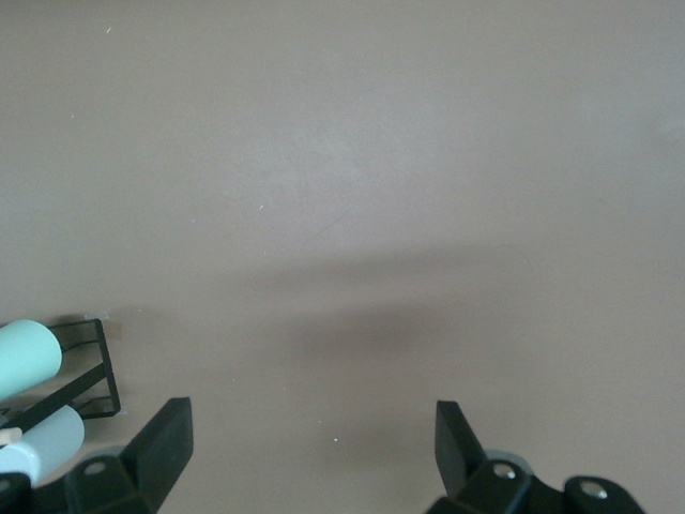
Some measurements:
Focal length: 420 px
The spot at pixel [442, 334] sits 0.541 metres from the camera.
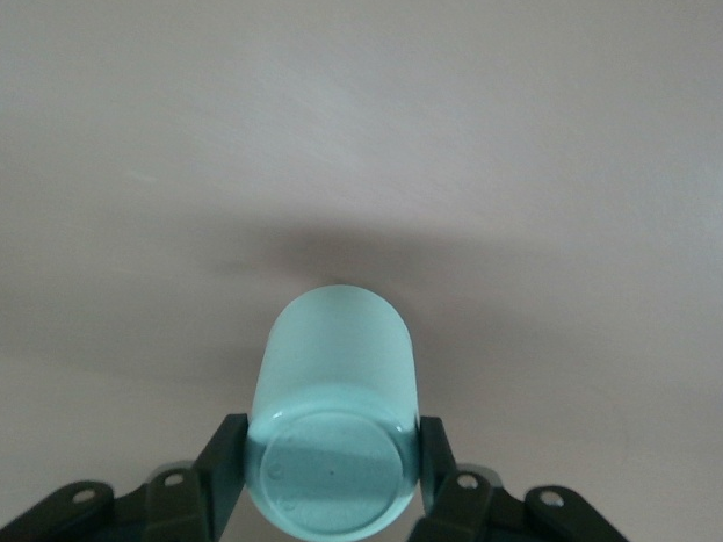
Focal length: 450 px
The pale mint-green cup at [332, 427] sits 0.133 metres from the camera.
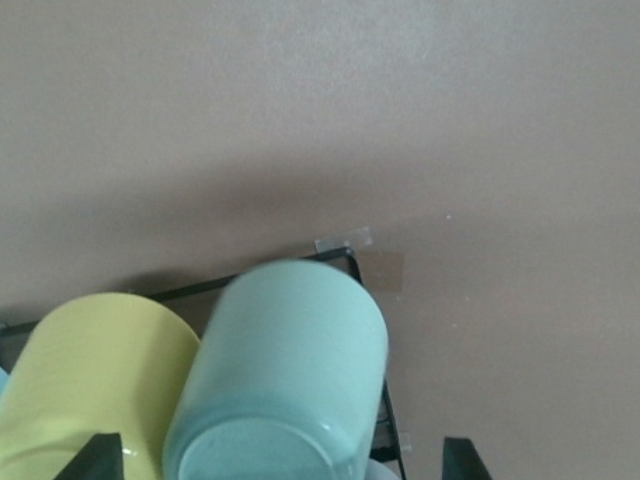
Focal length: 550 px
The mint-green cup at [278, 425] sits 0.153 metres from the camera.
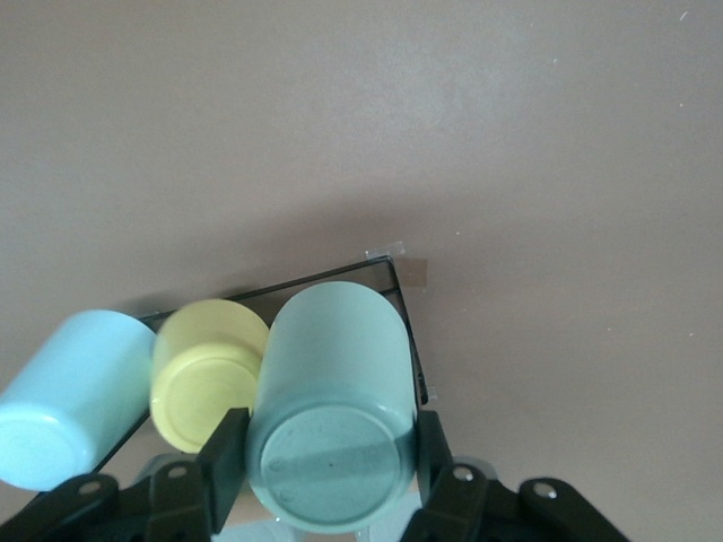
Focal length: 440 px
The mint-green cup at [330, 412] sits 0.134 metres from the camera.
